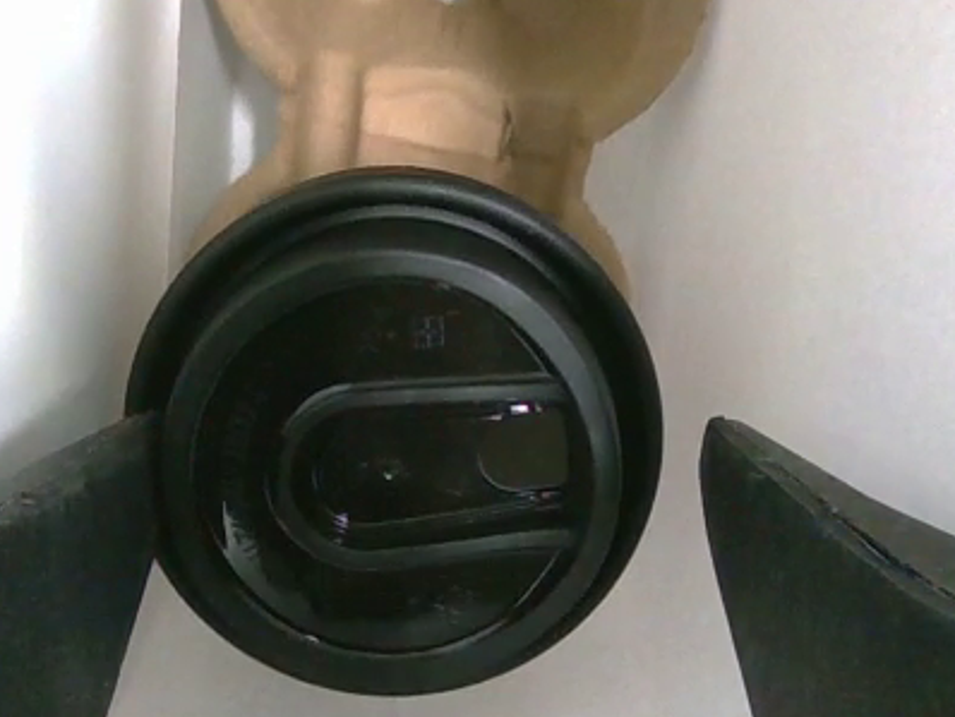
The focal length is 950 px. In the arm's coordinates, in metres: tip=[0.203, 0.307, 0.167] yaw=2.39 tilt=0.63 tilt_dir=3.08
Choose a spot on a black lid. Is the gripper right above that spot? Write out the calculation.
Black lid: pixel (399, 382)
Spot straight below the gripper: (428, 440)
Gap right in the picture: about -0.008 m
Gap up in the picture: about 0.017 m
Picture right, in the arm's axes = (cos(yaw), sin(yaw)) = (cos(2.39), sin(2.39)) = (-0.731, 0.683)
Picture up, in the arm's axes = (-sin(yaw), cos(yaw)) = (-0.683, -0.731)
Move = gap right * picture right + gap up * picture up = -0.008 * (-0.731, 0.683) + 0.017 * (-0.683, -0.731) = (-0.006, -0.018) m
New position = tip + move = (0.203, 0.307) + (-0.006, -0.018) = (0.197, 0.289) m
Distance to move = sqrt((-0.006)^2 + (-0.018)^2) = 0.019 m
Lined up (within 0.02 m)? 0.019 < 0.02, so yes
